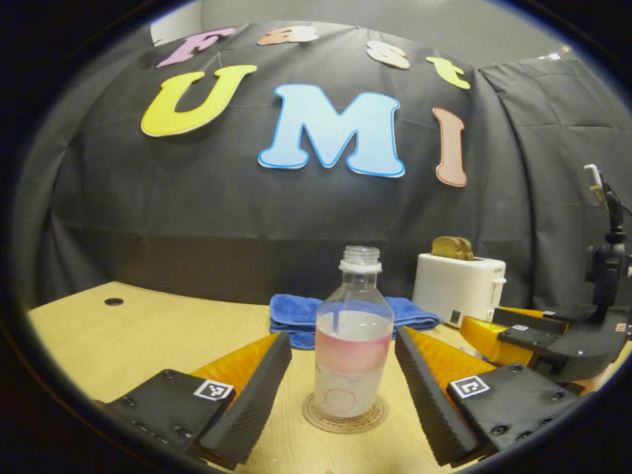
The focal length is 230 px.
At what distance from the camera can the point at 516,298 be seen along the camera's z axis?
53.6 cm

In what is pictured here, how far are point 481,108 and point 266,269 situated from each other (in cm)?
109.5

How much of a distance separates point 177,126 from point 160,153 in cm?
9.8

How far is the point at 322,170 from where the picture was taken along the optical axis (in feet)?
1.705

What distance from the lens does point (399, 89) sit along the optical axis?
21.58 inches

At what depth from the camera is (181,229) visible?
1.615 feet

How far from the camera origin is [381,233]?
21.06 inches

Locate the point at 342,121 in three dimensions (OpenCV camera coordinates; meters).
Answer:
(0.066, -0.355, 0.522)

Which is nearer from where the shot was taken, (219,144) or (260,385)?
(260,385)

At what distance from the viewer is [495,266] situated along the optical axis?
1.149 ft

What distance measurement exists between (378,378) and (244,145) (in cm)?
59.1

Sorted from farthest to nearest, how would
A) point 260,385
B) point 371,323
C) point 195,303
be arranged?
point 195,303, point 371,323, point 260,385

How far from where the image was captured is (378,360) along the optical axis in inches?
5.75

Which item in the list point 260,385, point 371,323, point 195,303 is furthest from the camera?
point 195,303

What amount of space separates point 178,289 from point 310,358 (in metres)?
0.418

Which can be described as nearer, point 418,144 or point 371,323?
point 371,323

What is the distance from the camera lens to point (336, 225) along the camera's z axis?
0.522 metres

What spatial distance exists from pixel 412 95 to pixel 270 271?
2.526 ft

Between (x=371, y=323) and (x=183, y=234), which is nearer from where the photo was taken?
(x=371, y=323)

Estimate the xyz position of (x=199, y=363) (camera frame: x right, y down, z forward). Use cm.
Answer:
(-19.0, 22.1, 25.6)

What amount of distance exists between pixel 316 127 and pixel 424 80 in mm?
541

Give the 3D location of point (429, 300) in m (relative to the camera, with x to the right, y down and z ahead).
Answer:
(0.280, 0.182, 0.475)

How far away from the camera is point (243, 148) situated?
50.4 cm
